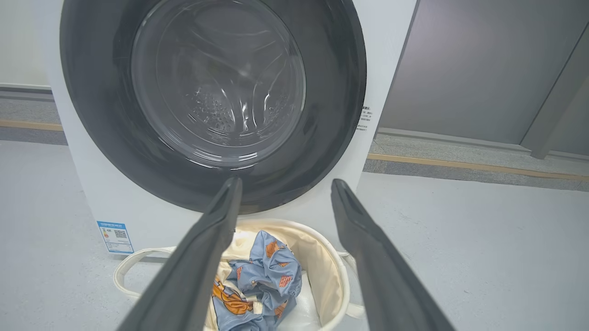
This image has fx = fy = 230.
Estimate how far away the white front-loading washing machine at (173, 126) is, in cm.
44.0
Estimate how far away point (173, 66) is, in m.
0.400
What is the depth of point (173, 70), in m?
0.404
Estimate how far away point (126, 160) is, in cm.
41.5
